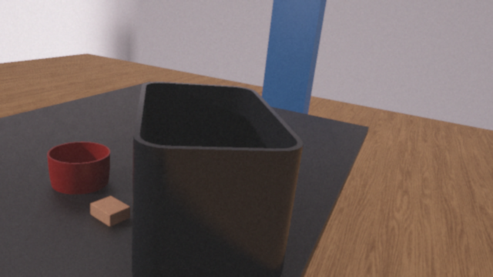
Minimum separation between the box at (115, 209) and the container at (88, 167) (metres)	0.068
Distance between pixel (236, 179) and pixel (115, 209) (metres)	0.288
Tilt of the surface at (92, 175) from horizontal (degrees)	88
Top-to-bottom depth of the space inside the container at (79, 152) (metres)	0.062
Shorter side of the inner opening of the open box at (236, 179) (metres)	0.216
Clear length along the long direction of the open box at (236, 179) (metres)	0.358
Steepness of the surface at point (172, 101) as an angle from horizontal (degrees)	90
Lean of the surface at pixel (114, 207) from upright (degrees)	90
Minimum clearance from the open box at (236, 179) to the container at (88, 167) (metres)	0.061
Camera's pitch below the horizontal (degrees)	19
